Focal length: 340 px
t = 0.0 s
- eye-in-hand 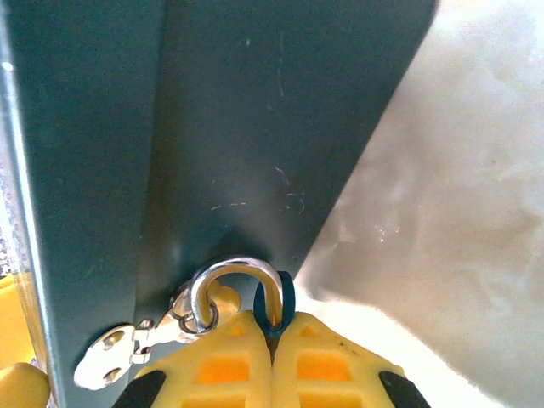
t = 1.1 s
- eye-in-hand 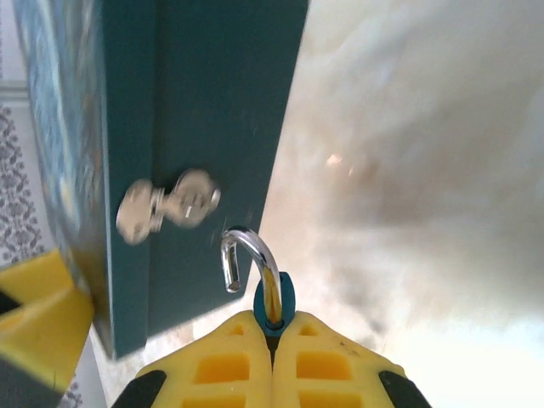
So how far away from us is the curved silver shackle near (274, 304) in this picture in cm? 8.6 centimeters.
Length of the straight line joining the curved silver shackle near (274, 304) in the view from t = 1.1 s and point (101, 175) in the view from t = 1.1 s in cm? 6.4 centimeters.
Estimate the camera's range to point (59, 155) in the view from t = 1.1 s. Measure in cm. 14.3 centimeters.
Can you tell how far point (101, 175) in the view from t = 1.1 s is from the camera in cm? 10.0 centimeters.
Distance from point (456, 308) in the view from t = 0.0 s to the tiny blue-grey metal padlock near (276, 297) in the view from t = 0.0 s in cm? 4.3 centimeters.
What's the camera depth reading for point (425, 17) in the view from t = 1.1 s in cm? 9.5 centimeters.
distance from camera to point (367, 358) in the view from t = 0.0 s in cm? 6.8 centimeters.
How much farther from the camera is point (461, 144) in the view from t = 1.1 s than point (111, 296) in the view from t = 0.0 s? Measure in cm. 2.6 centimeters.
